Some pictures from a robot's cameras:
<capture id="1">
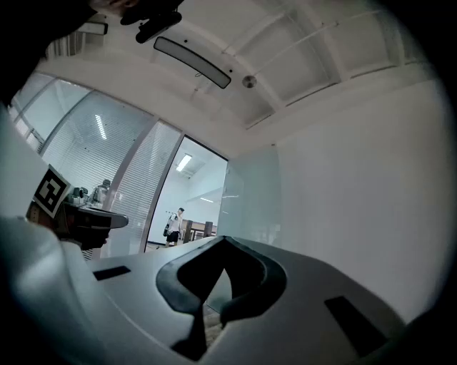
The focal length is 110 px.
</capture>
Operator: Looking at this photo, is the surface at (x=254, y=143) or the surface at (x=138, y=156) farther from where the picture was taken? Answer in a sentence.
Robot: The surface at (x=254, y=143) lies farther out.
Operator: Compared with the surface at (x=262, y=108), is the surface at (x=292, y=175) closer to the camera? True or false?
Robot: True.
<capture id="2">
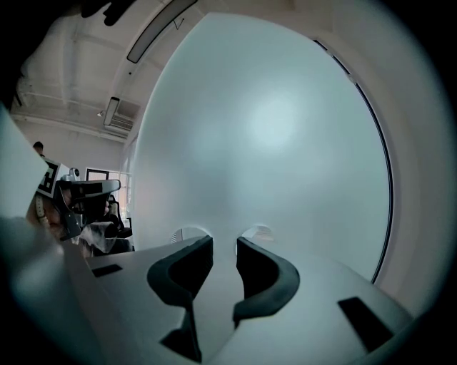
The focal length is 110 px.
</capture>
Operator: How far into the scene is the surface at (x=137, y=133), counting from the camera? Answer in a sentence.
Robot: Its depth is about 209 cm.
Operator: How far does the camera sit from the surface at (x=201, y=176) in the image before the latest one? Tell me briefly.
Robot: Around 398 cm.
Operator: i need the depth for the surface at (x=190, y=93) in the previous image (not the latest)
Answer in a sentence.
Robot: It's roughly 174 cm from the lens.
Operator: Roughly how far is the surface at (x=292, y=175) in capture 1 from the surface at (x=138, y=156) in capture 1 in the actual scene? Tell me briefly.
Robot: 180 cm
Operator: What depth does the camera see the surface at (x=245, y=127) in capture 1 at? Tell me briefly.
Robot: 275 cm, roughly.
